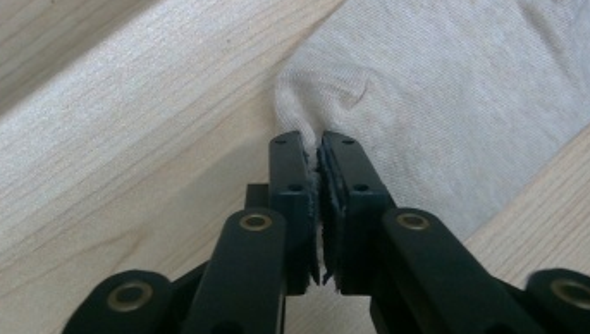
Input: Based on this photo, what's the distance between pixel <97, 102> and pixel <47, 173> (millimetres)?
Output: 24
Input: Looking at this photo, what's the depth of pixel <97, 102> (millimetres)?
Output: 106
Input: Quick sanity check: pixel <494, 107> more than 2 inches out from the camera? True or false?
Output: true
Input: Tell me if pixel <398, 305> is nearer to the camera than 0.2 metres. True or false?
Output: true
